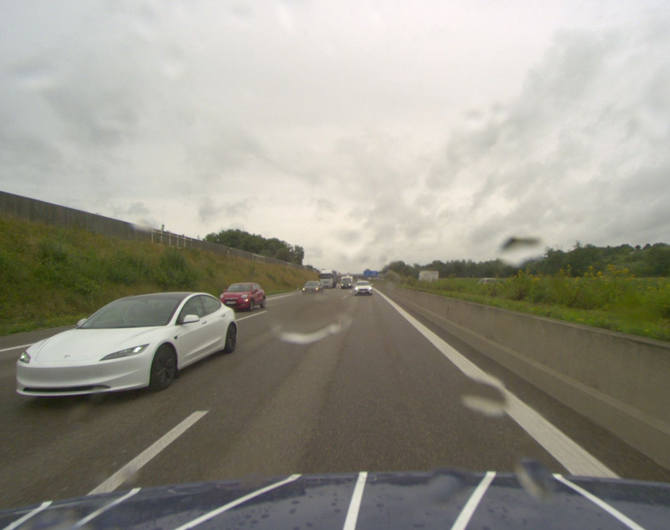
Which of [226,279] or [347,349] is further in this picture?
[226,279]

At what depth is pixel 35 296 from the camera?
2091 cm

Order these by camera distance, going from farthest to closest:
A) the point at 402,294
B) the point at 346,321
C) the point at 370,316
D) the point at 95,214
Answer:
the point at 95,214, the point at 402,294, the point at 370,316, the point at 346,321

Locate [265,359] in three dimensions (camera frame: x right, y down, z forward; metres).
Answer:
(-1.49, 2.08, 8.37)

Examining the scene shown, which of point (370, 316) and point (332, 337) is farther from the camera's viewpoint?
point (370, 316)

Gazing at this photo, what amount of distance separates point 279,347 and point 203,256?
4798 cm

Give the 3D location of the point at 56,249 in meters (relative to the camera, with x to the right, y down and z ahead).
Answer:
(-17.70, -0.95, 25.86)

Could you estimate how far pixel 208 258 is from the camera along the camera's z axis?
56.1 m

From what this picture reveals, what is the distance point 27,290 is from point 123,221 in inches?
884

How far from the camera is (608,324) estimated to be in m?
5.36

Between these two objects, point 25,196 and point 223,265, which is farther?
point 223,265

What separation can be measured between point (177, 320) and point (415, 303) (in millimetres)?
13426

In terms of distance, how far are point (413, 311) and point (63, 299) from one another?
19.1 metres

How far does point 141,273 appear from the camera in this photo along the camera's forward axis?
101 ft

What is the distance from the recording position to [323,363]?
25.0ft

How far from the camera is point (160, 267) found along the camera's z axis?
35669mm

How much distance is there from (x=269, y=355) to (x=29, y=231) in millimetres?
26004

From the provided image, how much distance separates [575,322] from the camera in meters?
5.90

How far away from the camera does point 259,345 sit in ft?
33.8

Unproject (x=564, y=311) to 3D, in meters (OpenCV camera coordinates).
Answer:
(4.88, 0.98, 7.62)

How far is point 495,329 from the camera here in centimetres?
682

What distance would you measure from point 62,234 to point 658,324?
117 feet

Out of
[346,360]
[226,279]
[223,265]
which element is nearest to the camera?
[346,360]
